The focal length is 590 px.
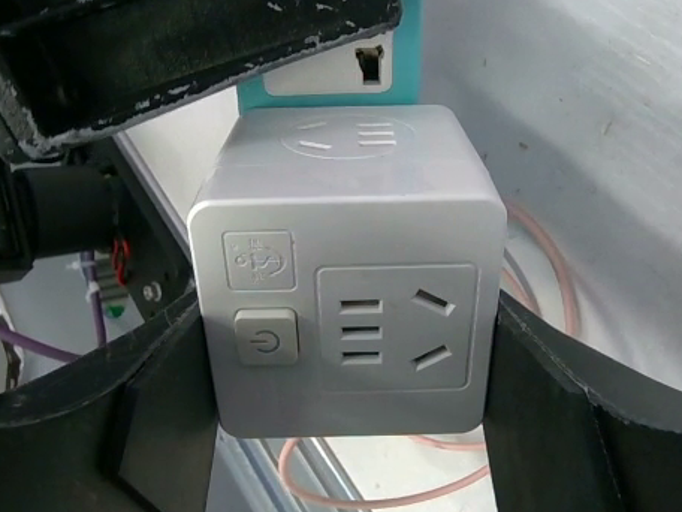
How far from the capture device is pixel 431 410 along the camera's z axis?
128 millimetres

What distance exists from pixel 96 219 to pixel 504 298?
343mm

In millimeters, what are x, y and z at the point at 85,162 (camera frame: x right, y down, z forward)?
(-188, -69, 434)

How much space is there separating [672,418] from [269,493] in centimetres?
31.9

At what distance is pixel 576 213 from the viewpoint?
0.623ft

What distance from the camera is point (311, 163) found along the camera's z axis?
12.0 cm

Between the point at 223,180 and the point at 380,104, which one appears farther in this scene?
the point at 380,104

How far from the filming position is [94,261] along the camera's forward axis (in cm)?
48.3

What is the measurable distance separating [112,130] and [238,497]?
0.310 m

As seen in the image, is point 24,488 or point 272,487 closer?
point 24,488

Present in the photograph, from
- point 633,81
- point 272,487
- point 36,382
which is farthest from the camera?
point 272,487

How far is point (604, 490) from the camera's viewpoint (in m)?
0.069

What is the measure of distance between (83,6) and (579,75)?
5.64 inches

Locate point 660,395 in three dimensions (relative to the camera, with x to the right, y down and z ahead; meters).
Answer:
(0.042, 0.018, 0.076)

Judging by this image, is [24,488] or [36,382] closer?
[24,488]

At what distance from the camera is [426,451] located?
257mm

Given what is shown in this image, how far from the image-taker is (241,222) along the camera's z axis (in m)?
0.110

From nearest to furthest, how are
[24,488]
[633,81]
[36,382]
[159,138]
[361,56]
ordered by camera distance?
[24,488] < [36,382] < [361,56] < [633,81] < [159,138]

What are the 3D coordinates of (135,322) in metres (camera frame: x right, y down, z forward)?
(-0.155, 0.050, 0.452)

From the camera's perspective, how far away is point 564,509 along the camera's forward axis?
0.083 meters

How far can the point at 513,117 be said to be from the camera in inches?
7.87

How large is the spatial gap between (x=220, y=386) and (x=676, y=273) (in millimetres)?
134
